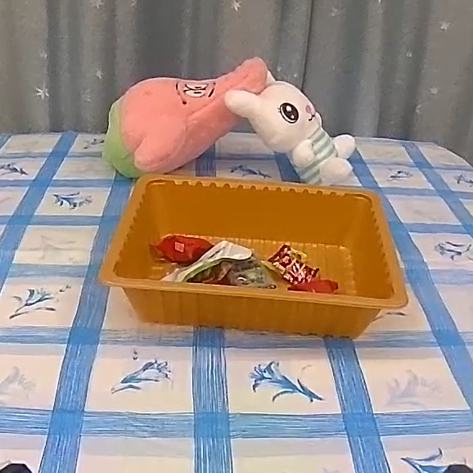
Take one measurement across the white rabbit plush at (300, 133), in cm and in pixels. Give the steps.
True size: about 15.9 cm
Opposite edges: (259, 94), (347, 178)
Size in pixels = sqrt((347 - 259)^2 + (178 - 94)^2) = 122 px
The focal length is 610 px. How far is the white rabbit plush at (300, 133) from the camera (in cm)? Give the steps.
Distance from the camera = focal length * true size / size in pixels = 610 * 15.9 / 122 = 79.5 cm
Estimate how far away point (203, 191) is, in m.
0.670
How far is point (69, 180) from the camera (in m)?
0.810
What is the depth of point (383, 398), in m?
0.508
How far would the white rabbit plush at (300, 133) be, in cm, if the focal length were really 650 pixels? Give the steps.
Distance from the camera = focal length * true size / size in pixels = 650 * 15.9 / 122 = 84.7 cm
